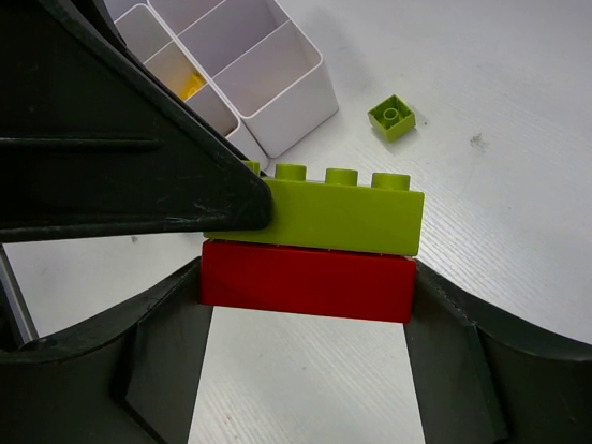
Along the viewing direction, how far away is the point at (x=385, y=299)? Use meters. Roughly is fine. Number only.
0.13
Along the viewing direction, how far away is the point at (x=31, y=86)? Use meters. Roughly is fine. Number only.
0.10
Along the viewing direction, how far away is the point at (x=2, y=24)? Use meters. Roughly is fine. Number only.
0.10
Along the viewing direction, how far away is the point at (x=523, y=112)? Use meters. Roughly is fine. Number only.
0.37
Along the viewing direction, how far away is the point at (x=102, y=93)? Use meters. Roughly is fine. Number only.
0.11
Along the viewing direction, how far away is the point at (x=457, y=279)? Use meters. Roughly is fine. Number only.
0.33
